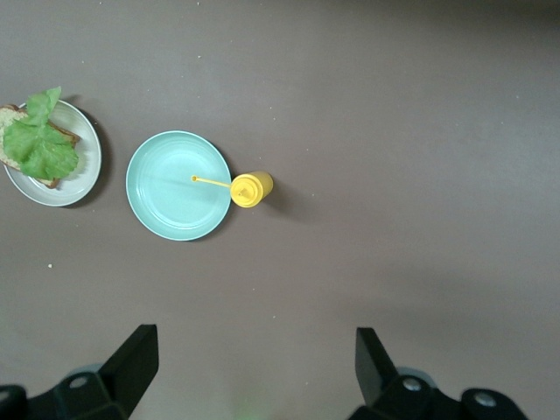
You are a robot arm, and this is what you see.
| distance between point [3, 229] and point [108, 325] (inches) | 11.4 |
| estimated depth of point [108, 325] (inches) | 27.4 |
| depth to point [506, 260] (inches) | 23.4 |
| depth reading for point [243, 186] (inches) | 18.3 |
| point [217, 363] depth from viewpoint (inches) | 26.9 |
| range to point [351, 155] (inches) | 23.4 |
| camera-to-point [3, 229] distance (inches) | 27.0 |
